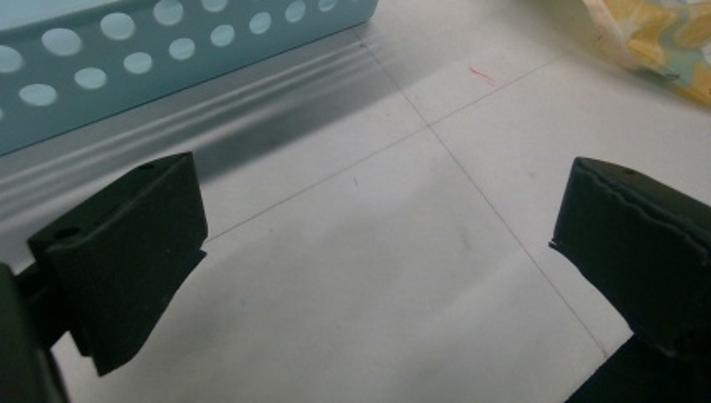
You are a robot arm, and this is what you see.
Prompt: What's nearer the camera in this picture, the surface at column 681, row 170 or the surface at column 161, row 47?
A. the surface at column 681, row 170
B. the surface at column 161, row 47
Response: B

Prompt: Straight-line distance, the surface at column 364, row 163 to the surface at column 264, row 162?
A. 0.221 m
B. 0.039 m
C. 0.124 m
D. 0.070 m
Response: B

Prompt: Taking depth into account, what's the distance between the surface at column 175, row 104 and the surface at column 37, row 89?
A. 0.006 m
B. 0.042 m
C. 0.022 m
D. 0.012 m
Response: B

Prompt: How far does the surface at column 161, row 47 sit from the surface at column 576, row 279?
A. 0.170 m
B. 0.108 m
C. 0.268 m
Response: A

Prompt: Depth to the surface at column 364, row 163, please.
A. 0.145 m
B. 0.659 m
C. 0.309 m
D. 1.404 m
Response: A

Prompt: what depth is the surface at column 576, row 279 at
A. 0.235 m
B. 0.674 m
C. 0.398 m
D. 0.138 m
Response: D

